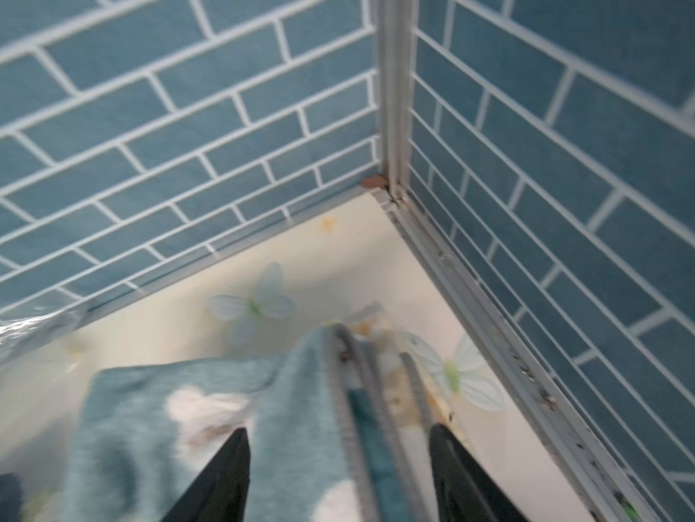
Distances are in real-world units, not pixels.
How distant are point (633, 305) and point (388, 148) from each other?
0.31m

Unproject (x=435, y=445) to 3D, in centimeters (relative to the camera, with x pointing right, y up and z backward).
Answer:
(2.5, -5.0, -8.6)

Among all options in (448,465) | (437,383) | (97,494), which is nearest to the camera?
(448,465)

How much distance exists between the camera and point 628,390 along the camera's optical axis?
245mm

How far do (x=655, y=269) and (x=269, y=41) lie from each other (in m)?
0.34

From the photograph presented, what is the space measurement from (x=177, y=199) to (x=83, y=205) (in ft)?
0.30

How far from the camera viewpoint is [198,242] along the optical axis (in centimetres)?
40.6

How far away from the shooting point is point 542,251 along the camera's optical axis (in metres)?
0.27

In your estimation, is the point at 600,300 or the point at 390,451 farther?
the point at 600,300

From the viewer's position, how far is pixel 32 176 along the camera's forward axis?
26.3cm

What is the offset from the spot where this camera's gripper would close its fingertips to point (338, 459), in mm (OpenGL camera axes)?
(0, -58, -79)

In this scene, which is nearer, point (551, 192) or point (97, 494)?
point (97, 494)

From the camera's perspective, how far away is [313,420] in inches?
7.22

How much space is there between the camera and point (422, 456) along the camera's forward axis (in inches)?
8.16

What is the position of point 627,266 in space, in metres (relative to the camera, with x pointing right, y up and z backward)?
(0.185, -0.003, -0.206)

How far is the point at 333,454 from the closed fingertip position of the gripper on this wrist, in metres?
0.10

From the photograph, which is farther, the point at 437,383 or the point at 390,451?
the point at 437,383

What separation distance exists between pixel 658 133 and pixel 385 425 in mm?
210

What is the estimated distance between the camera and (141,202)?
329mm

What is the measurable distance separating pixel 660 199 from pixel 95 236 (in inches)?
19.63

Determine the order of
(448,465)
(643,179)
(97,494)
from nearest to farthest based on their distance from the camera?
1. (448,465)
2. (97,494)
3. (643,179)

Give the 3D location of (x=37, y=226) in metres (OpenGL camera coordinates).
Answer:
(-0.334, 0.034, -0.295)

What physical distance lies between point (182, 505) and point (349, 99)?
380mm

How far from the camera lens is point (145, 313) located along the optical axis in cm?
38.9

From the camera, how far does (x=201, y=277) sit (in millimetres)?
408

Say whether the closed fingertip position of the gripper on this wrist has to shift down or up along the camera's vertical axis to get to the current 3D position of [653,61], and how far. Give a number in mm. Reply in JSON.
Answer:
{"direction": "up", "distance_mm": 144}

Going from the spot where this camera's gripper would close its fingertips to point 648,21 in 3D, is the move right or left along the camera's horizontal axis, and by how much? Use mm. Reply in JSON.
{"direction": "right", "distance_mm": 148}
